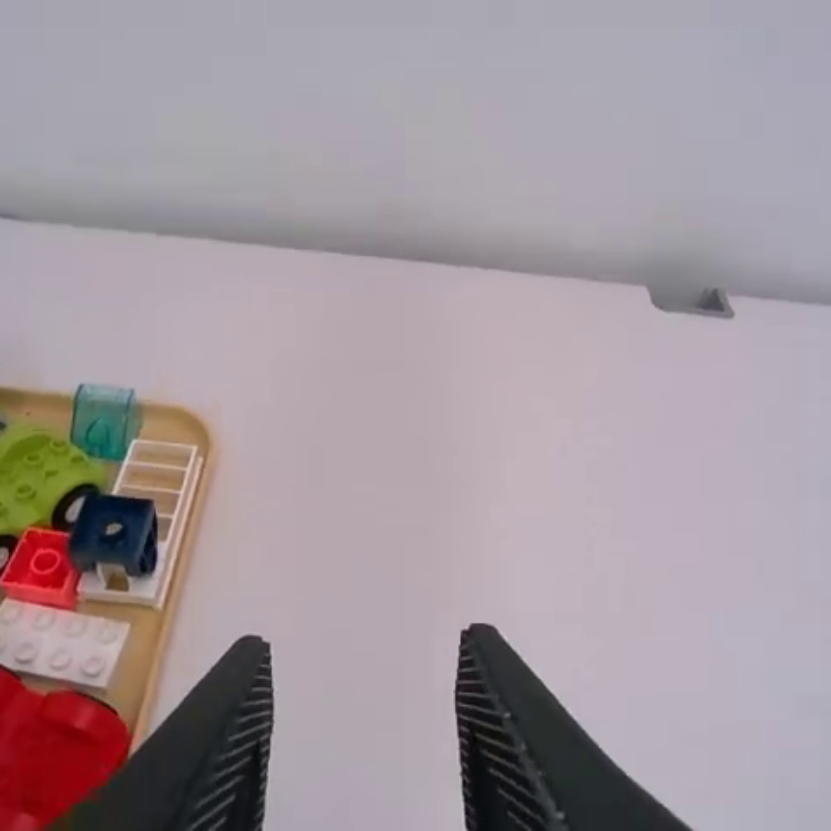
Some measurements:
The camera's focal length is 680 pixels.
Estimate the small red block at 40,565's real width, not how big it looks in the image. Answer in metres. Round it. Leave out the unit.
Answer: 0.03
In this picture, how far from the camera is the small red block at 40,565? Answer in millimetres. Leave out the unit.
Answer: 322
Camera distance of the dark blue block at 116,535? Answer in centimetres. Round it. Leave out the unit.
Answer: 31
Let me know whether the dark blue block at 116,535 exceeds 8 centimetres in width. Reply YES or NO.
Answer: NO
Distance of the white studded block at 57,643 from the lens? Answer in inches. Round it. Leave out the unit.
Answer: 12
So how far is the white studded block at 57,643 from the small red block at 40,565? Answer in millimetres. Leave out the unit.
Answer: 38
